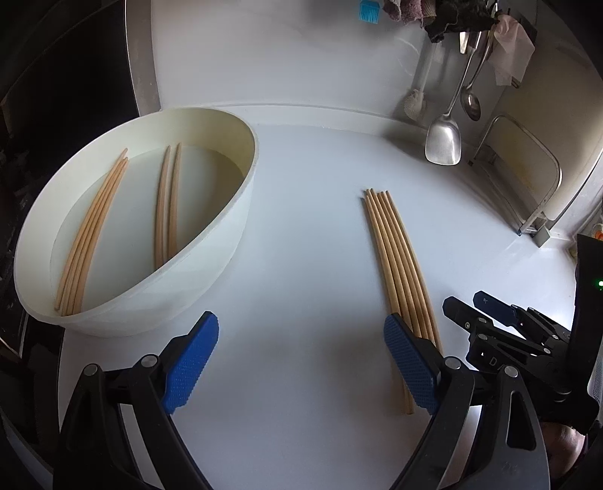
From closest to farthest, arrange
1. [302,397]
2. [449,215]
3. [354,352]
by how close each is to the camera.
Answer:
[302,397], [354,352], [449,215]

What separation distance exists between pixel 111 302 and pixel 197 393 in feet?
0.309

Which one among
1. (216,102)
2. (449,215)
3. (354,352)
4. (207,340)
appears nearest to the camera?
(207,340)

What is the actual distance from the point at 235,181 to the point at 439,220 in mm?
266

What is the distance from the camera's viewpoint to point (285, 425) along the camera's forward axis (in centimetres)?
13.1

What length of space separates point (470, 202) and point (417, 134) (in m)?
0.183

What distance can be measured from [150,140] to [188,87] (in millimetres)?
142

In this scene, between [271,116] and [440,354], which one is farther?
[271,116]

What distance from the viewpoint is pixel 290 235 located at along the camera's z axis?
231mm

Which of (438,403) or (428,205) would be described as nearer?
(438,403)

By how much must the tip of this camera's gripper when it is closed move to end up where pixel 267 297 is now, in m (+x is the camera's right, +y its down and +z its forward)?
(-0.028, 0.004, 0.060)

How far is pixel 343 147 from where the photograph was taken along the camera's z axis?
13.76 inches

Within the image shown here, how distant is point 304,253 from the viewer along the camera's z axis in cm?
22.1

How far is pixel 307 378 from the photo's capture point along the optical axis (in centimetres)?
15.5

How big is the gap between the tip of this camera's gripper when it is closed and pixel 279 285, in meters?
0.071

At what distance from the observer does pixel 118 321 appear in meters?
0.101

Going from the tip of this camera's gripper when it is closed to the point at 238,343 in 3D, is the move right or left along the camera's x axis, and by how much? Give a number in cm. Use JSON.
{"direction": "left", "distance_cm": 4.9}

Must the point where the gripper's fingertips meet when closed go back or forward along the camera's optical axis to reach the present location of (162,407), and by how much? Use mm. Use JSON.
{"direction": "back", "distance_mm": 83}

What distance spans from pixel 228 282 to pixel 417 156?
0.399 m

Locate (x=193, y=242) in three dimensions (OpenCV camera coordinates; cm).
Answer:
(-5.8, -0.5, 11.5)

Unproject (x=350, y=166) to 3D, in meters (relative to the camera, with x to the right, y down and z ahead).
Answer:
(0.071, -0.125, 0.319)

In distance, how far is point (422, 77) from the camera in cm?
29.5

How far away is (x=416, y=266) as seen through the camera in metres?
0.220

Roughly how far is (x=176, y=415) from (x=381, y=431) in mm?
156

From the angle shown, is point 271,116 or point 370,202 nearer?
point 370,202

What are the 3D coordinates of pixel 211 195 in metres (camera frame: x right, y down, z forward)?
(-0.091, -0.057, 0.219)

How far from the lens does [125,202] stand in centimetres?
20.3
